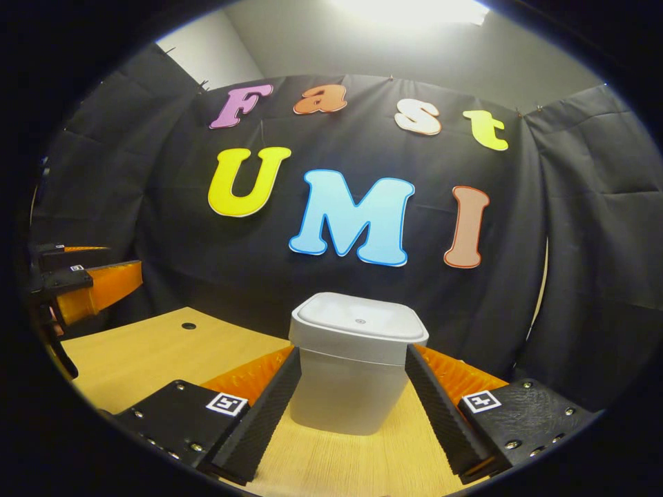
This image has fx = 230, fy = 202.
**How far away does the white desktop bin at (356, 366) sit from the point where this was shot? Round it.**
25 cm.

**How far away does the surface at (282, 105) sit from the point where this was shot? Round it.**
73 cm.

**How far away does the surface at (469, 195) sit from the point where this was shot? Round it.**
62 cm.

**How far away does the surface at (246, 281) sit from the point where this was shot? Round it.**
71 cm.

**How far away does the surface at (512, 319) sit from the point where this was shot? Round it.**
57 cm.

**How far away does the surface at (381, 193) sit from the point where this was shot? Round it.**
64 cm.

